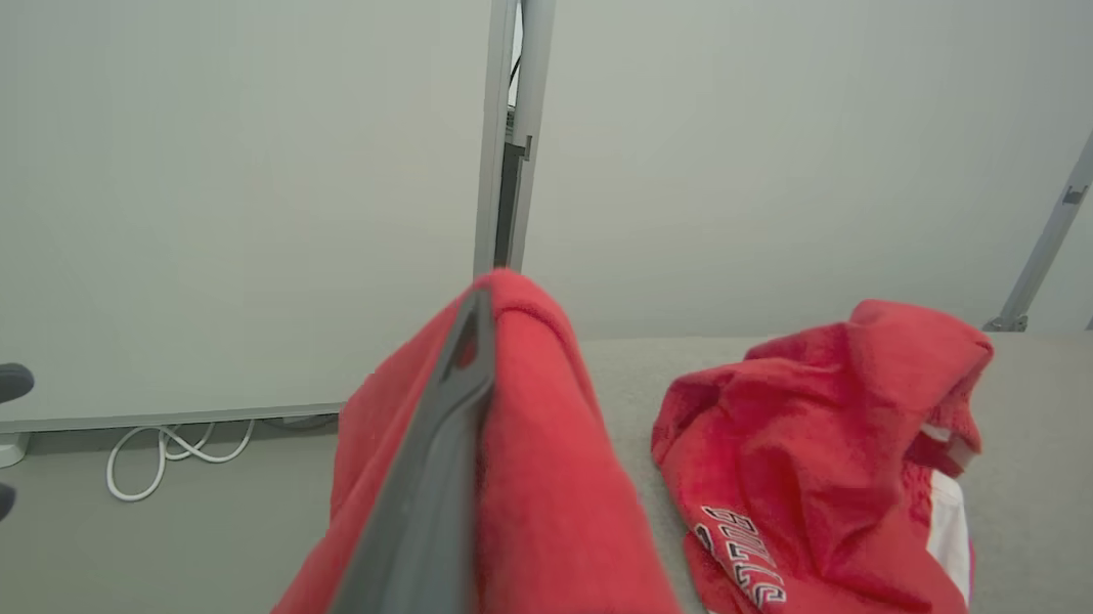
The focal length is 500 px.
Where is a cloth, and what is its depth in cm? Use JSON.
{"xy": [807, 435], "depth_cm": 23.6}
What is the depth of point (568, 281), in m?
0.779
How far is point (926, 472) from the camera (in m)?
0.265
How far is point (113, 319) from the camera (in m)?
0.654
